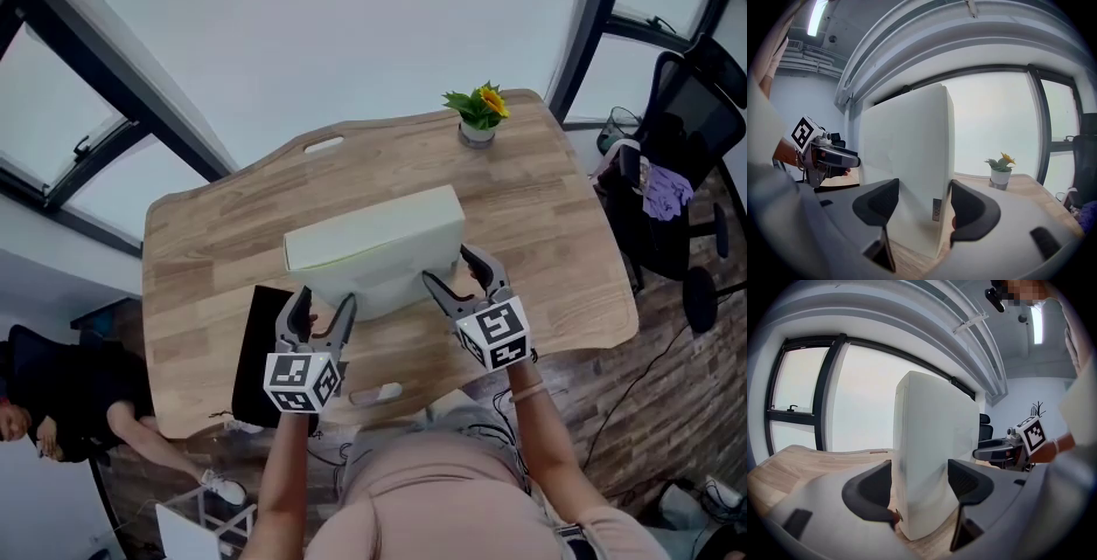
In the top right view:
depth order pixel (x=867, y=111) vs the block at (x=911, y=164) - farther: pixel (x=867, y=111)
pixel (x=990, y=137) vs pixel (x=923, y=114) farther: pixel (x=990, y=137)
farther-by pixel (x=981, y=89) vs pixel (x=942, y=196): 63.3 centimetres
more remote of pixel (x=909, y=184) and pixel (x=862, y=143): pixel (x=862, y=143)
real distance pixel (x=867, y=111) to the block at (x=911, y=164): 12.2 centimetres
